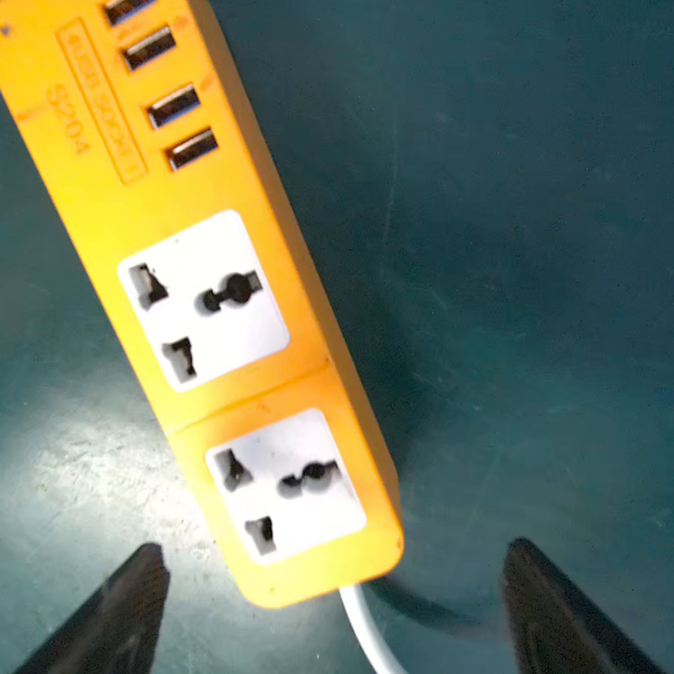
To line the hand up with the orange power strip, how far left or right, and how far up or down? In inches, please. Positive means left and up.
[1.9, 3.8]
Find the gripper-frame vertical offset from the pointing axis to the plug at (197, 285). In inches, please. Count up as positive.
2.0
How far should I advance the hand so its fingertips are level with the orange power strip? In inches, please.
1.8
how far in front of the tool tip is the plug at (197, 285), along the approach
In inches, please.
1.4
